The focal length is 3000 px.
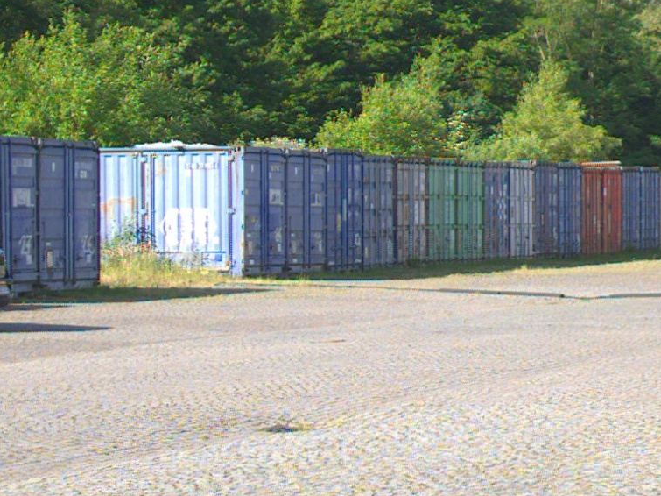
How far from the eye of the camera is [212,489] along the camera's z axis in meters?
16.2

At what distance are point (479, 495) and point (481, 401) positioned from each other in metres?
8.51

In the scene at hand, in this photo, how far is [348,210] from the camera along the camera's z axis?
2472 inches

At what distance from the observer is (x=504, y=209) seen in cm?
7420

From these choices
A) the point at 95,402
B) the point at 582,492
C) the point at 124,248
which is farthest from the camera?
the point at 124,248

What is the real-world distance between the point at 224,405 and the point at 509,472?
6784 mm

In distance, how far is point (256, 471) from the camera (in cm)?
1751

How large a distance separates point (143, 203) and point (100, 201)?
872 cm

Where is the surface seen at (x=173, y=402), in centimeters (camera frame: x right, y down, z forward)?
(-122, 119, 2334)

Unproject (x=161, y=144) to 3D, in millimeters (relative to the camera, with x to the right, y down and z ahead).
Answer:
(-3340, -2035, 59391)

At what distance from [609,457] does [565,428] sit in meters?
2.59

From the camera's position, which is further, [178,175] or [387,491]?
[178,175]

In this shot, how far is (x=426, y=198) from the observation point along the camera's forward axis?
6814 centimetres

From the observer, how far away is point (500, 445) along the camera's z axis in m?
19.0

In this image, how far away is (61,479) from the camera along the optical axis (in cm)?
1756

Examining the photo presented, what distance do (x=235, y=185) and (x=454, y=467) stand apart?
41592 mm

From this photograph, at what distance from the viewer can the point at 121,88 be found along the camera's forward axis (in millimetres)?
69688

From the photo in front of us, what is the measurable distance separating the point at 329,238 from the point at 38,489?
148ft

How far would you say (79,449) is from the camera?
62.9 ft

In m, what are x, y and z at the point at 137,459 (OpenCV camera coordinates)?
(-1.22, 1.33, 19.01)

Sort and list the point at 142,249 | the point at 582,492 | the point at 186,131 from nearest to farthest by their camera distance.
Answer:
the point at 582,492
the point at 142,249
the point at 186,131

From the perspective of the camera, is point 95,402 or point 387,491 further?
point 95,402

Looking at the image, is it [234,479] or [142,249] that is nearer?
[234,479]
